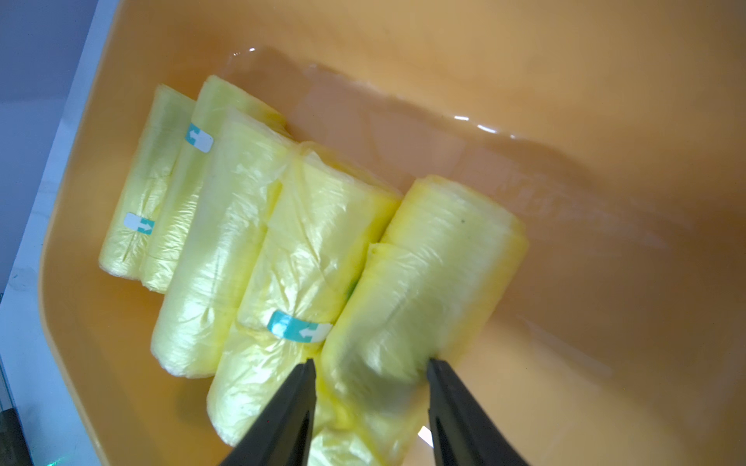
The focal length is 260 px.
Where do I need to move, side to side and up and down, to be pointing at the yellow roll @ 141,198, in mm?
left 153 mm / up 27 mm

How far away from the fingertips is the pale green roll @ 252,154, in mm?
100 mm

If I'm looking through this camera, how far away is the sticker @ 291,329, in mm?
109 mm

how do i move the hand so it points straight at the sticker @ 291,329, left/right and up/down
(in mm)
left 33 mm / up 4 mm

Distance from the jaw tips to the yellow roll @ 141,198 along the approach axis, in mm?
100 mm

